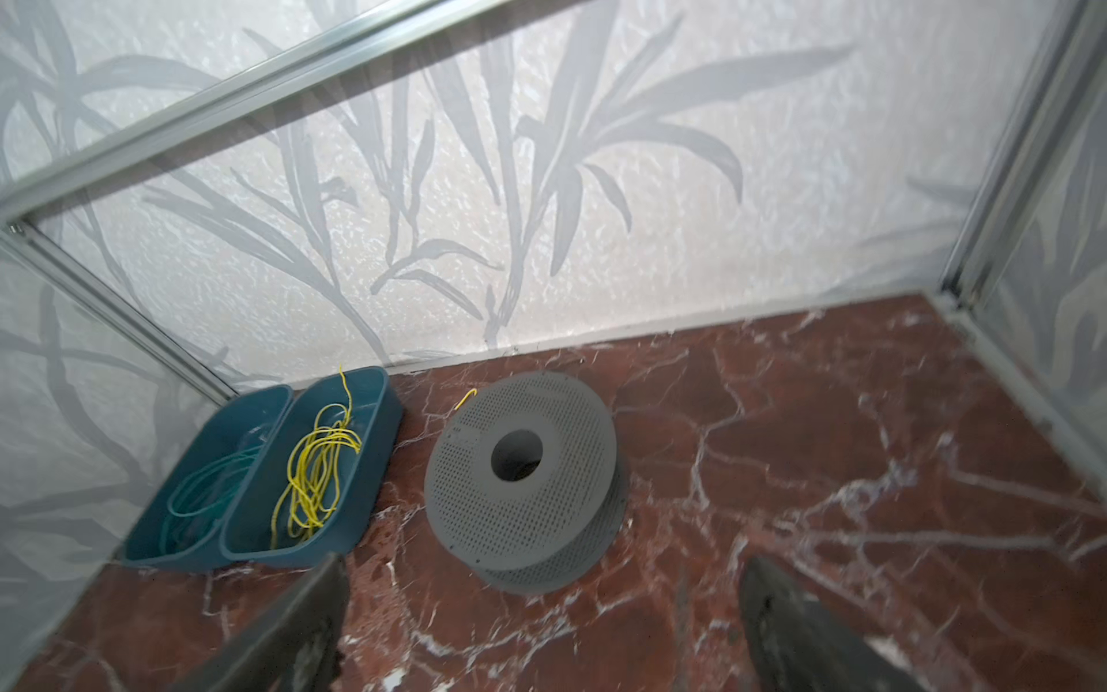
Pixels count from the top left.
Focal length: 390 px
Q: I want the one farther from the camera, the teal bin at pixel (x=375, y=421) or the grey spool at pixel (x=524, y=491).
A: That would be the teal bin.
